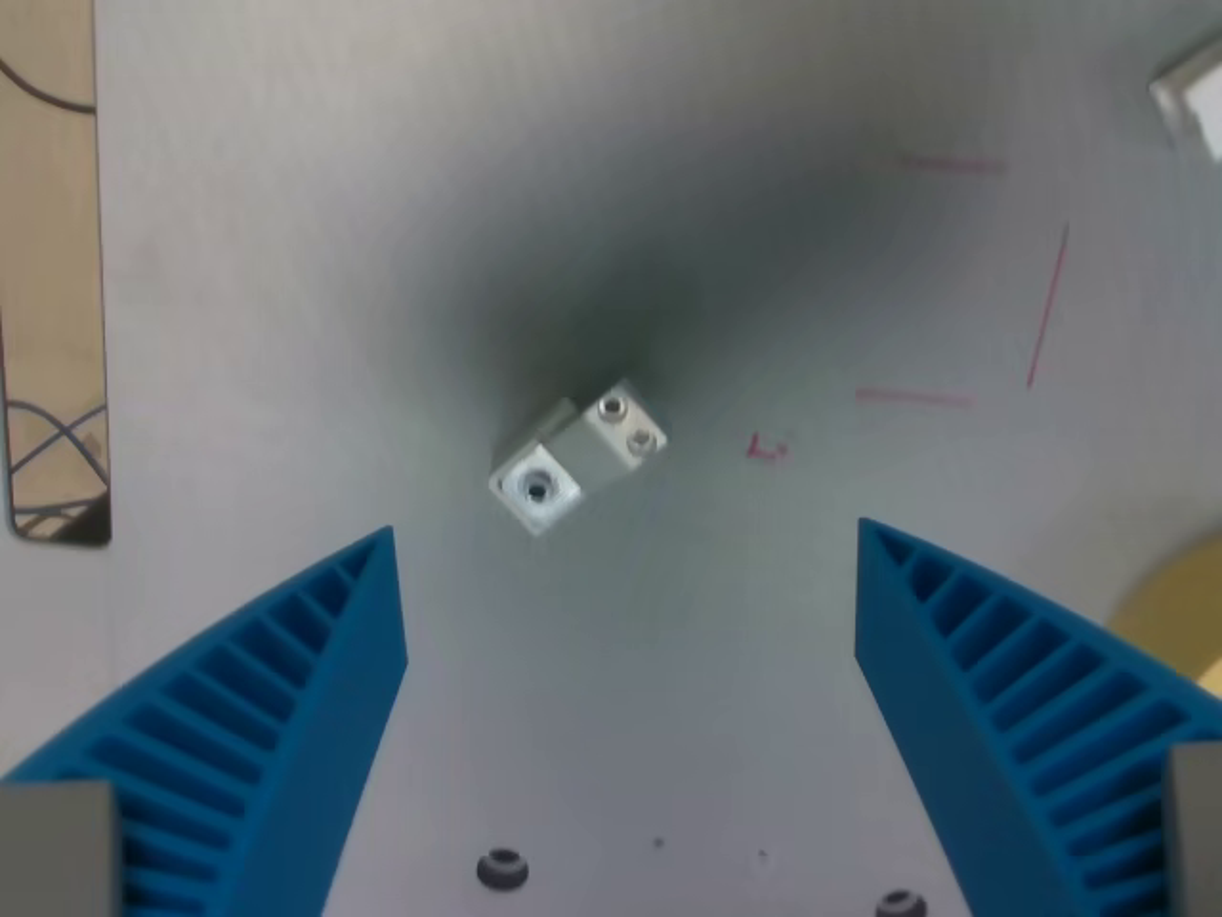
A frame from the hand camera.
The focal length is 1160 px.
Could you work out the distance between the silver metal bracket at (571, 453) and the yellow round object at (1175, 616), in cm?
19.0
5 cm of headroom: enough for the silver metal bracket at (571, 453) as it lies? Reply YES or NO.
YES.
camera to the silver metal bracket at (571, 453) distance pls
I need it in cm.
32.1
